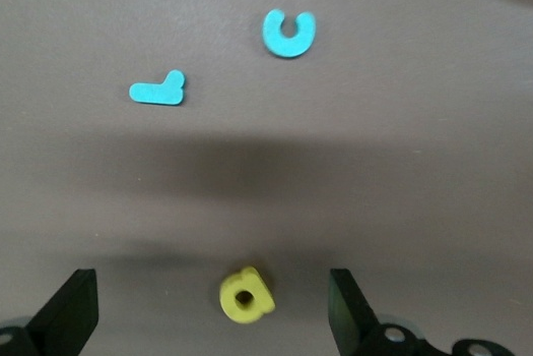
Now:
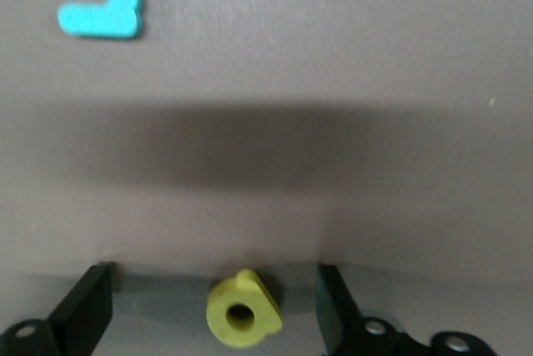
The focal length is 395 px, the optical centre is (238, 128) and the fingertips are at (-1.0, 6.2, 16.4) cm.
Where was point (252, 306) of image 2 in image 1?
[253, 291]
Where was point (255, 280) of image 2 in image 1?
[255, 273]
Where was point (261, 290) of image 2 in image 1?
[260, 280]
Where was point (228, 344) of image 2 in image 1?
[234, 319]
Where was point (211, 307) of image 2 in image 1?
[224, 292]
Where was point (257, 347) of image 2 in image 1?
[256, 323]
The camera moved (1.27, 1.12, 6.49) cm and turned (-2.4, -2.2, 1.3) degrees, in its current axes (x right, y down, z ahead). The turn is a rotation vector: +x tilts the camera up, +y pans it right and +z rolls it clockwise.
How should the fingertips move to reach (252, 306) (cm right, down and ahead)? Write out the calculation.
Same point in image 1: (253, 291)
Lens distortion: small
Without the rotation = (253, 291) rotated by (2.4, 2.2, -1.3) degrees = (271, 272)
Disparity in y = 272 − 306 = -34 px
Pixels from centre = 272 − 128 = 144 px
Depth = (focal length × move down − pixels from centre × move ahead) ÷ disparity = (395 × 1.12 − 144 × 6.49) ÷ (-34) = (442.4 − 934.56) ÷ (-34) = -492.16 ÷ (-34) = 14.5 cm
Right of the camera = (x − centre x) × depth ÷ focal length = (252 − 238) × 14.5 ÷ 395 = 0.5 cm
Down from the camera = (y − centre y) × depth ÷ focal length = (306 − 128) × 14.5 ÷ 395 = 6.5 cm
Offset = (right, down, depth) − fingertips = (0.5, 6.5, 14.5) − (-1.0, 6.2, 16.4) = (1.5, 0.3, -1.9) cm
Would the fingertips close on that exact spot? yes
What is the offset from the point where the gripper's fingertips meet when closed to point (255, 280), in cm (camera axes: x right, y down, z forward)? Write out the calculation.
Same point in image 1: (255, 273)
Lens distortion: small
Without the rotation = (255, 273) rotated by (2.4, 2.2, -1.3) degrees = (273, 254)
Disparity in y = 254 − 280 = -26 px
Pixels from centre = 254 − 128 = 126 px
Depth = (focal length × move down − pixels from centre × move ahead) ÷ disparity = (395 × 1.12 − 126 × 6.49) ÷ (-26) = (442.4 − 817.74) ÷ (-26) = -375.34 ÷ (-26) = 14.4 cm
Right of the camera = (x − centre x) × depth ÷ focal length = (255 − 238) × 14.4 ÷ 395 = 0.6 cm
Down from the camera = (y − centre y) × depth ÷ focal length = (280 − 128) × 14.4 ÷ 395 = 5.5 cm
Offset = (right, down, depth) − fingertips = (0.6, 5.5, 14.4) − (-1.0, 6.2, 16.4) = (1.6, -0.7, -2.0) cm
Would the fingertips close on that exact spot? yes
